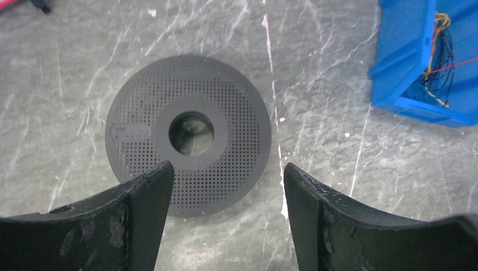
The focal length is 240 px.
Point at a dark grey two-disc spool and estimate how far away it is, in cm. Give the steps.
Pixel: (188, 87)
Edge pixels: (121, 89), (258, 178)
Span in the image = sqrt((258 - 121)^2 + (178 - 89)^2) = 163 px
Actual span ≈ 19.9 cm
Depth = focal length * actual span / span in the image = 240 * 19.9 / 163 = 29.3 cm
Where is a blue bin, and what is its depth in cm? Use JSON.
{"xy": [397, 75], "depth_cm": 34.4}
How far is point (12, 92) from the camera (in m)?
0.33
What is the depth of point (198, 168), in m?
0.29
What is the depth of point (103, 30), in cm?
36.1
